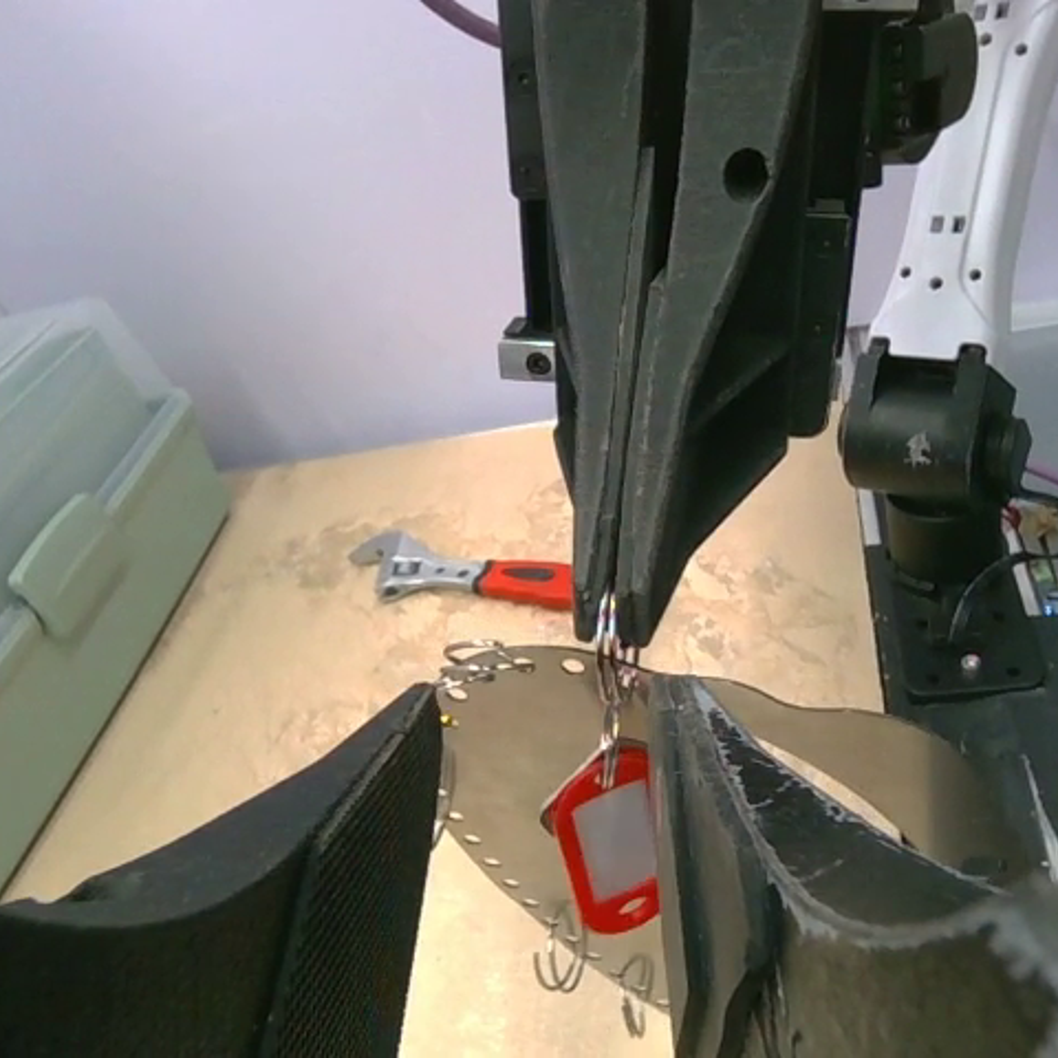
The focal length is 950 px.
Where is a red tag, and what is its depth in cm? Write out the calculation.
Pixel: (596, 816)
Edges: (593, 757), (606, 932)
Apparent size = sqrt((606 - 593)^2 + (932 - 757)^2) = 175 px
Actual size: about 3.1 cm
Depth = focal length * actual size / apparent size = 950 * 3.1 / 175 = 16.8 cm
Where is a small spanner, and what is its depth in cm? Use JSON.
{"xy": [525, 583], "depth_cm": 63.8}
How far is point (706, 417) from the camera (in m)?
0.17
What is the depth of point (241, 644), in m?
0.69
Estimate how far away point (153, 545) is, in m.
0.71
